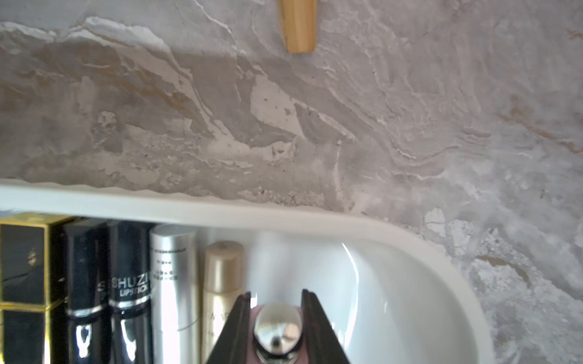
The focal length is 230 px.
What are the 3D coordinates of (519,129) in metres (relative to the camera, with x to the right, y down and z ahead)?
(0.130, -0.028, 0.138)

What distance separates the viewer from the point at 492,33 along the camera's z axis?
0.130m

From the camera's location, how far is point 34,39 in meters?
0.106

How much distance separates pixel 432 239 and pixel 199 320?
0.134m

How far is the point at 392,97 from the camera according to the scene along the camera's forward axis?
0.128 metres

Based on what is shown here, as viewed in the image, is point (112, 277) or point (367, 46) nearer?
point (112, 277)

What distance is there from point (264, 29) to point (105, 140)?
10.0 centimetres

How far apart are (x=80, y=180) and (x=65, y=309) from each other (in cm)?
5.8

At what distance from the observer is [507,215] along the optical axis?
14.2cm

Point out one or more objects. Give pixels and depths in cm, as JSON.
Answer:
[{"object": "pink-to-blue square lipstick", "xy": [275, 325], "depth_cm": 6.4}]

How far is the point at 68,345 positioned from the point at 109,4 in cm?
15.8

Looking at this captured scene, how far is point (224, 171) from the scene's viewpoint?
122mm

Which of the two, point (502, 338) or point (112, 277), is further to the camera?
point (502, 338)

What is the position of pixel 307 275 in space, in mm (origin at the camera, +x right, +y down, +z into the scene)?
(8, 48, 128)

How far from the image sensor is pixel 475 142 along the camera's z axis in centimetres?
13.6

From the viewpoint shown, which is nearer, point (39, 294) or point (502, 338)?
point (39, 294)

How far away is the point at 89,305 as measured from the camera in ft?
0.325

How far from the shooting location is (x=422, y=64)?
0.420 feet
